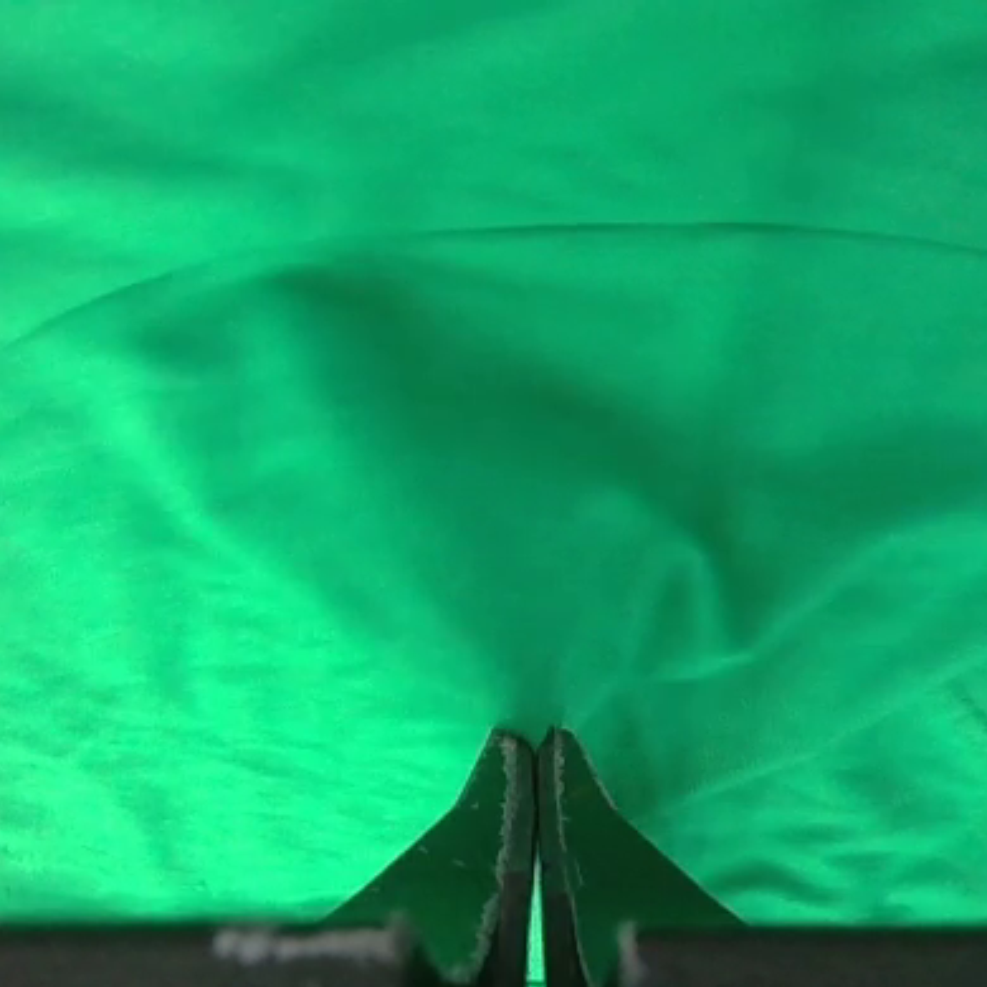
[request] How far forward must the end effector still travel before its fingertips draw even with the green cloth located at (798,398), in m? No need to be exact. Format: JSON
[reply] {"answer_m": 0.04}
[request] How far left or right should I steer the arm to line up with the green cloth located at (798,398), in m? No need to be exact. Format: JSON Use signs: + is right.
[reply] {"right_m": 0.04}
